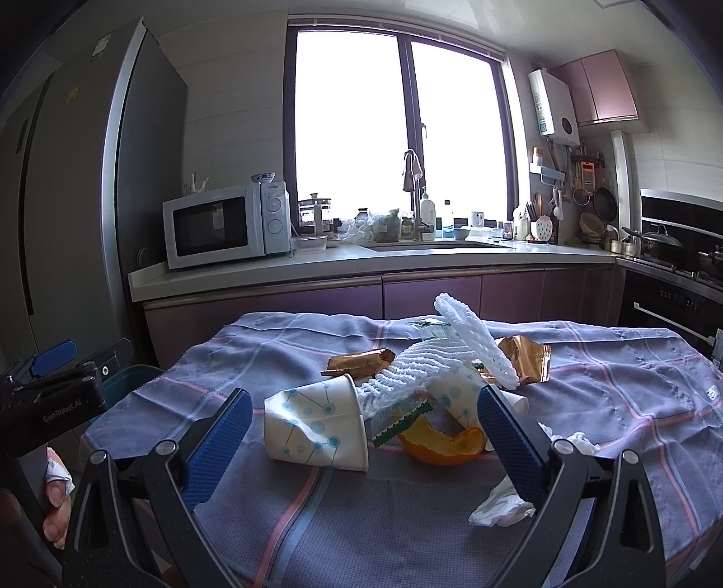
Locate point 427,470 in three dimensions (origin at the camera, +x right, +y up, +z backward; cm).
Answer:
(5.1, -12.3, -19.0)

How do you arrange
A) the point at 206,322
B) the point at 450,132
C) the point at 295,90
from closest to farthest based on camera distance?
1. the point at 206,322
2. the point at 295,90
3. the point at 450,132

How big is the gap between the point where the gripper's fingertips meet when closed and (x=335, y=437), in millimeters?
90

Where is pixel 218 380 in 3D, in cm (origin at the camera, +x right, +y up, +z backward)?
(-18.8, -8.6, -31.9)

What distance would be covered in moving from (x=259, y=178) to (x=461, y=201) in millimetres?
1017

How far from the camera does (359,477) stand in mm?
188

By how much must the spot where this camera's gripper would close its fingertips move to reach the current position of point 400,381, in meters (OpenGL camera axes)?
(0.028, -0.016, -0.082)

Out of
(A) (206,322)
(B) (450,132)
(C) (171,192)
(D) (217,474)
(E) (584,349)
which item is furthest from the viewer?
(B) (450,132)

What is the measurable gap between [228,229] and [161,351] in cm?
44.4

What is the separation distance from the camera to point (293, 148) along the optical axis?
1.181 m

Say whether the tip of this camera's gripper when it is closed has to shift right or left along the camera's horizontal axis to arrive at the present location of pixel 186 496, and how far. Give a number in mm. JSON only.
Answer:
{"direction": "left", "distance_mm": 52}

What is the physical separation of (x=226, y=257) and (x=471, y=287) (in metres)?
0.809

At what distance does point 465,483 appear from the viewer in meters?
0.171

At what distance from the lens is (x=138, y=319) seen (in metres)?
0.638

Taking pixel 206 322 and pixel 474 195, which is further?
pixel 474 195

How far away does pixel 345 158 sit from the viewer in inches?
50.05

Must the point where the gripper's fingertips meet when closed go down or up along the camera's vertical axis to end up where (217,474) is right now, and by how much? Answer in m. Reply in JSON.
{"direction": "down", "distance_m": 0.020}

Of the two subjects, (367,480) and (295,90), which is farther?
(295,90)

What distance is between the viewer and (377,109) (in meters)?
1.213

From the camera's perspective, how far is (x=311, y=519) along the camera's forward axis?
149 mm

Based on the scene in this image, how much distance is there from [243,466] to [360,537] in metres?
0.114

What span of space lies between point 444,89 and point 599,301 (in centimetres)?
152.7

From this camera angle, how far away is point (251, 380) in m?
0.325

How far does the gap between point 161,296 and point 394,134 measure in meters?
1.349

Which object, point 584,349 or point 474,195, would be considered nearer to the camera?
point 584,349

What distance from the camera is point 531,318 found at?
954 mm

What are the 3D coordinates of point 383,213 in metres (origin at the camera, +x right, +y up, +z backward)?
(0.090, 0.451, -1.189)
